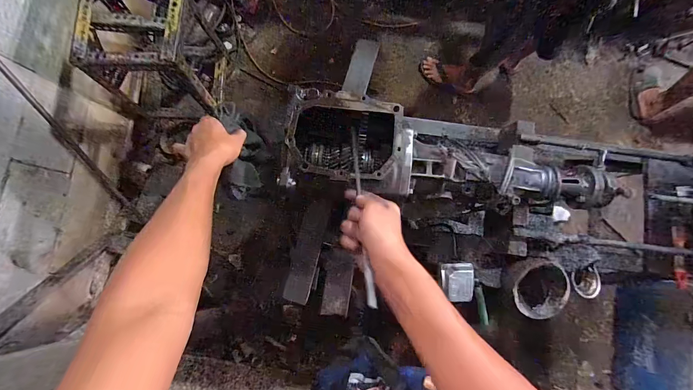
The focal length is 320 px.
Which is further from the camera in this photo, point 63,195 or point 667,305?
point 667,305

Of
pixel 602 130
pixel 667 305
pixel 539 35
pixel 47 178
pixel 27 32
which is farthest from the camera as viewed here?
pixel 602 130

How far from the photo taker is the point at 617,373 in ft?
4.532

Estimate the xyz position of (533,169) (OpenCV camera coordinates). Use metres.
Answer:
(0.369, -0.050, 0.627)

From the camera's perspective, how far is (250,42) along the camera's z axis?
1.525m

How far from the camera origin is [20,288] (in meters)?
0.961

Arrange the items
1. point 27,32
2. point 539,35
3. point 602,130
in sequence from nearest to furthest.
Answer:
1. point 27,32
2. point 539,35
3. point 602,130

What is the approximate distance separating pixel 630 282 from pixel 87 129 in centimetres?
216.7

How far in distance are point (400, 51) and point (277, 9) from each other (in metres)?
0.621

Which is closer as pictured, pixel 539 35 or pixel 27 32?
pixel 27 32

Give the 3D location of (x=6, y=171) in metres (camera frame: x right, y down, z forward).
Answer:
(-0.919, -0.062, 0.860)

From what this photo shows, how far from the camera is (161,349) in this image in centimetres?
26.9

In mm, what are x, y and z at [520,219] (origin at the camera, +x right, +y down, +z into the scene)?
(362, 52, 663)

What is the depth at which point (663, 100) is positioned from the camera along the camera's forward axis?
4.835 ft

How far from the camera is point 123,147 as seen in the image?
131.1 cm

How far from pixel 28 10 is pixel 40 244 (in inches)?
26.41

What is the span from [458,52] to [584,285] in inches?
45.66

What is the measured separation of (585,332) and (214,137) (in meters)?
1.808

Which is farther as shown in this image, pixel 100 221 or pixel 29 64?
pixel 100 221

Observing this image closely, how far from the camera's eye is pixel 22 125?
0.872 m

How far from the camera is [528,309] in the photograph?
0.703m

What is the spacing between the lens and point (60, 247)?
1.060 meters

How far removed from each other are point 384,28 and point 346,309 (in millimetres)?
1240
